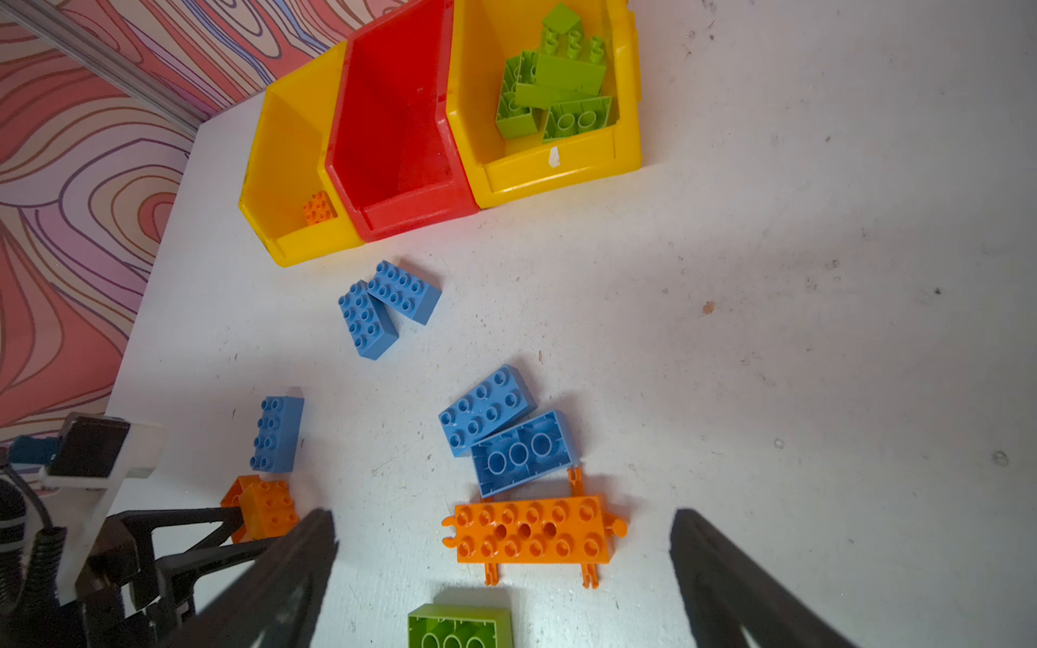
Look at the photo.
Question: Which way, left or right, should the end yellow bin at column 286, row 174 be dragged across the image to reach the pronged orange lego at column 534, row 532?
Answer: right

Question: To reach the blue lego at column 498, row 401, which way would the end yellow bin at column 286, row 174 need to slide across the image, right or left?
Answer: right

Question: Is the blue lego at column 498, row 401 slimmer than 0.06 m? Reply YES or NO.
Answer: YES

Question: Image-space vertical direction needed to move the pronged orange lego at column 534, row 532 onto the blue lego at column 498, row 401: up or down?
Answer: up

Question: Is the pronged orange lego at column 534, row 532 down or up from the end yellow bin at column 286, row 174 as it appears in the image?
Answer: down

Question: If the robot picked up the blue lego at column 498, row 401 and set it down at the end yellow bin at column 286, row 174, would the object move farther from the camera or closer to the camera?
Answer: farther

